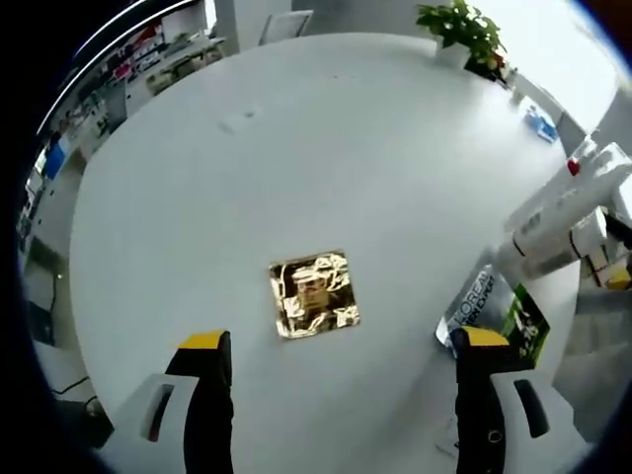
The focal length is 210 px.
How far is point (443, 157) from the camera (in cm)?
23.6
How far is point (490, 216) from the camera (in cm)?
20.3
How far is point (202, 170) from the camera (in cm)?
20.9
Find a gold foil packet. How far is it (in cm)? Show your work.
Pixel: (312, 290)
Edge pixels: (304, 257), (320, 333)
Size in pixels = sqrt((320 - 304)^2 + (333 - 257)^2) = 78 px
Physical size ≈ 6.2 cm
Depth = focal length * physical size / size in pixels = 210 * 6.2 / 78 = 16.7 cm
